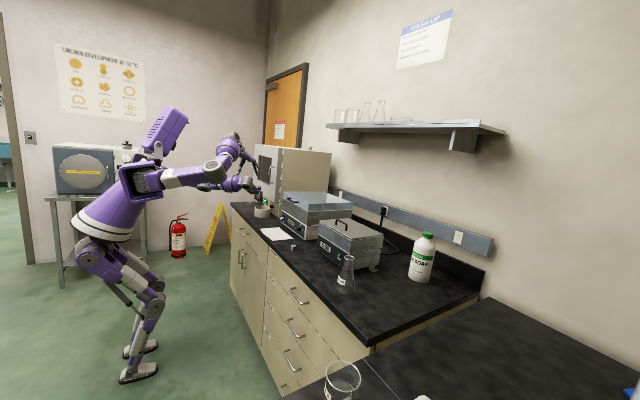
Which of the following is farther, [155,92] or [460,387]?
[155,92]

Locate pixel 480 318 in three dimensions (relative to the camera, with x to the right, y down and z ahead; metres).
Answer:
(0.575, 0.425, 0.892)

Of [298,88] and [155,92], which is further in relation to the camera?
[155,92]

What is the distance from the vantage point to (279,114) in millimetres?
2791

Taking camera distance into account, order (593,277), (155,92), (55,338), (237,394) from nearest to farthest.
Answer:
(593,277) < (237,394) < (55,338) < (155,92)

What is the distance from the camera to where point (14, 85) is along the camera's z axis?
2096 millimetres

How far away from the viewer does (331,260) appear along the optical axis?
1.22m

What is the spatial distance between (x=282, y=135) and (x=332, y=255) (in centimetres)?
189.5

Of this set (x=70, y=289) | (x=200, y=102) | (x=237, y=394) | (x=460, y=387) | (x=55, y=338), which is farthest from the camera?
(x=200, y=102)

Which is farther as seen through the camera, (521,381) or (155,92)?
(155,92)

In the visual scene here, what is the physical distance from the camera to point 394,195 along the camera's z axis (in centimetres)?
149.2

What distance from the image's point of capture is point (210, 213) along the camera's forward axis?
319.0 cm

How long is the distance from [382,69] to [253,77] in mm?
2077

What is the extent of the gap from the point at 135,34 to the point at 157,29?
20.7 cm

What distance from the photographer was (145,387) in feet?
4.56

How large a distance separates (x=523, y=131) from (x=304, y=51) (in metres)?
2.03

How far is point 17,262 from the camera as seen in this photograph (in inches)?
94.95

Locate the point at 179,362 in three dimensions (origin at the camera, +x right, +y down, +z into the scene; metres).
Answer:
(-0.882, 1.020, 1.563)

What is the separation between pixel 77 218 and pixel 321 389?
52.43 inches

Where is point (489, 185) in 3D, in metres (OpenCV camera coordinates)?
(0.724, -0.062, 1.063)

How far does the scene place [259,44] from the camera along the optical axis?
119.39 inches

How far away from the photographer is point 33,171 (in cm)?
227.1

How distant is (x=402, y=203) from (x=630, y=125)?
0.87 m
